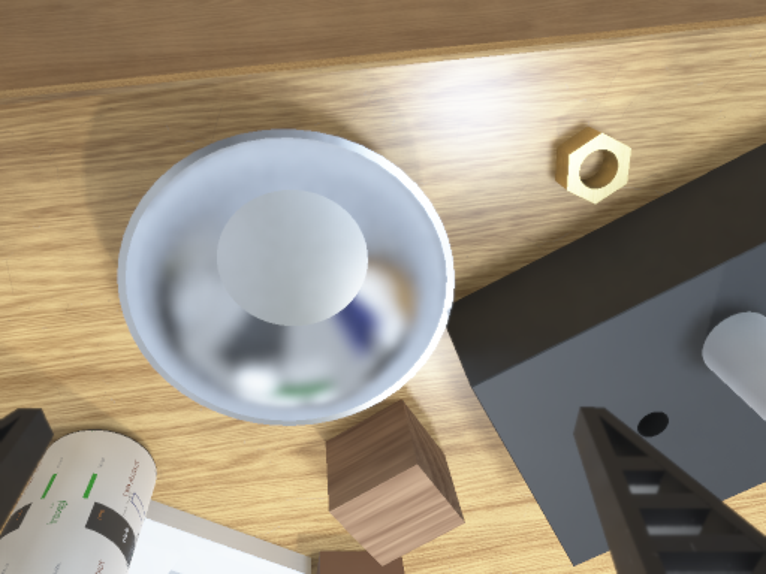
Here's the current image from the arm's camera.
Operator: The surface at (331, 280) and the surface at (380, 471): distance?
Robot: 3.5 inches
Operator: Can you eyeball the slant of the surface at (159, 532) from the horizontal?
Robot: 1 degree
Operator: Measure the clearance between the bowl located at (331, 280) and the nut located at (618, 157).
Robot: 2.3 inches
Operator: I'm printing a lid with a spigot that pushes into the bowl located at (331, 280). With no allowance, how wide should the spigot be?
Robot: 4.8 inches
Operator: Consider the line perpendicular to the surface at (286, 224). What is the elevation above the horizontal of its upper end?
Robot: 90 degrees
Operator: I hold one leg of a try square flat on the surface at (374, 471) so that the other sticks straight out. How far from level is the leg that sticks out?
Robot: 0 degrees
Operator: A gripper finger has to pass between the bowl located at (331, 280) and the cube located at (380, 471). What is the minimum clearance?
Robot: 1.2 inches
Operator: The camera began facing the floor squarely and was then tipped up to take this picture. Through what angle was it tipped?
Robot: 28 degrees
